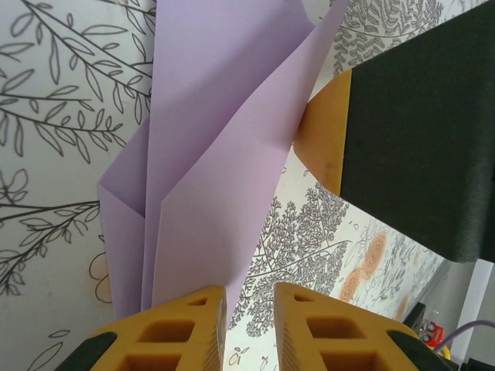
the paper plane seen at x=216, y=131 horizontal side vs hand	left
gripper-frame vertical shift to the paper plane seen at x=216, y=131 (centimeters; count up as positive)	5
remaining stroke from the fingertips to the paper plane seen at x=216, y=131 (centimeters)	2
